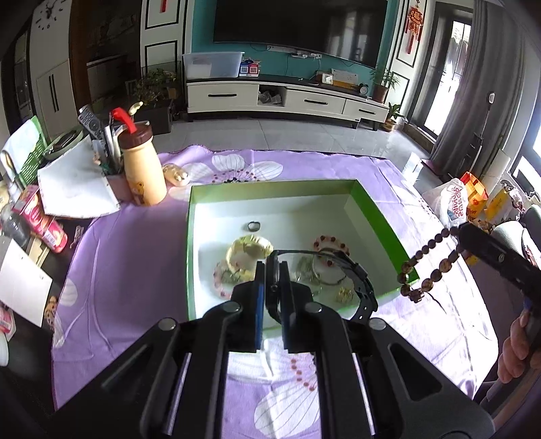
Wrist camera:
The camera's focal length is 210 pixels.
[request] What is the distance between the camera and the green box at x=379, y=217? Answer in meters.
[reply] roughly 0.290 meters
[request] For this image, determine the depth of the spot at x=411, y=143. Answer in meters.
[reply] roughly 2.119 meters
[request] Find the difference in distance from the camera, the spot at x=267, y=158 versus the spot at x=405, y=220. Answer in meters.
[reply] roughly 0.092 meters
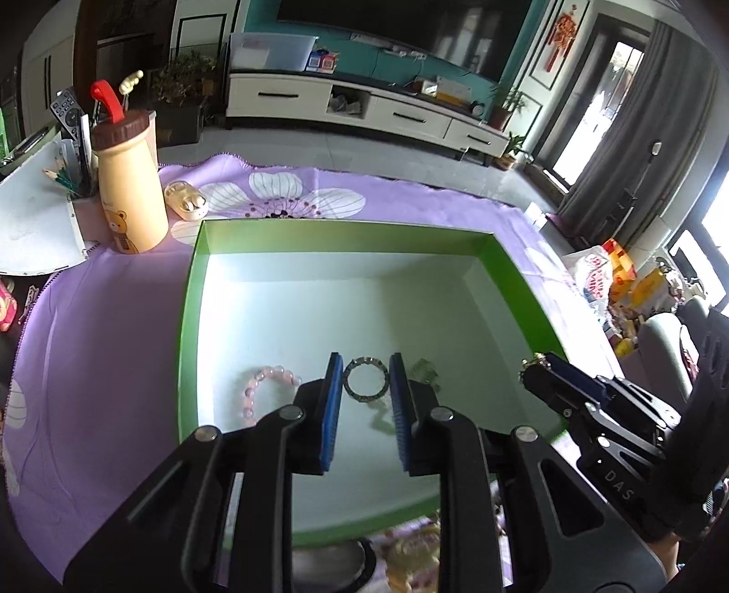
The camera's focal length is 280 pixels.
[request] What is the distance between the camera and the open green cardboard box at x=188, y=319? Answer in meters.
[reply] roughly 0.137 meters
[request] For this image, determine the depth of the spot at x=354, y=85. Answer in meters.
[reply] roughly 1.339 meters
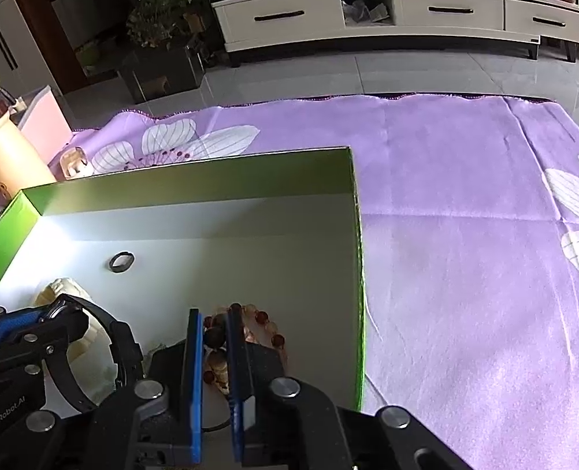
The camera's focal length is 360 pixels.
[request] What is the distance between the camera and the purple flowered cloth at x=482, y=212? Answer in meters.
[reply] roughly 0.250 meters
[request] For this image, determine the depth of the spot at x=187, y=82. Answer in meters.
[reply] roughly 1.579 meters
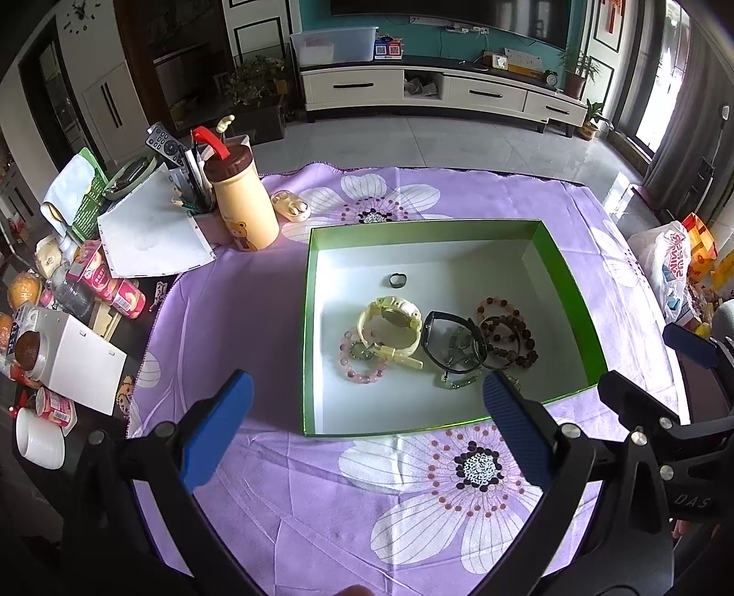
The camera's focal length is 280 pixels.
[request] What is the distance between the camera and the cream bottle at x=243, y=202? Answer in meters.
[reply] roughly 0.312 meters
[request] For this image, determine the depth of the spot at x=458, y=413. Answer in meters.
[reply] roughly 0.248 meters
